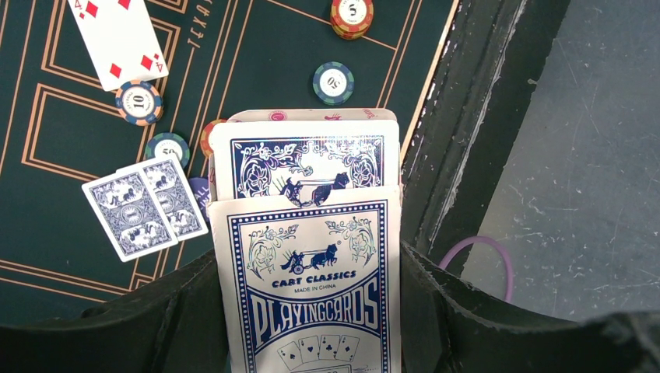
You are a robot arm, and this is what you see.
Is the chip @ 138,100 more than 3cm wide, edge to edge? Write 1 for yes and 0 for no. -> 1
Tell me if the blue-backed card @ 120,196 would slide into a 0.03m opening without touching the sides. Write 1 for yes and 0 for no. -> 0
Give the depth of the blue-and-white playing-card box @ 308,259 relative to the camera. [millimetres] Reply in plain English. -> From the lens, the blue-and-white playing-card box @ 308,259 is about 115mm away.
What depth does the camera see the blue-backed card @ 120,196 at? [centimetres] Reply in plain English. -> The z-distance from the camera to the blue-backed card @ 120,196 is 32.9cm.
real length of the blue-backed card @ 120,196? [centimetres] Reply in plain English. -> The longest side of the blue-backed card @ 120,196 is approximately 8.7cm.
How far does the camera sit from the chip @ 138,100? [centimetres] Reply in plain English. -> Along the camera's viewing axis, the chip @ 138,100 is 30.6cm out.
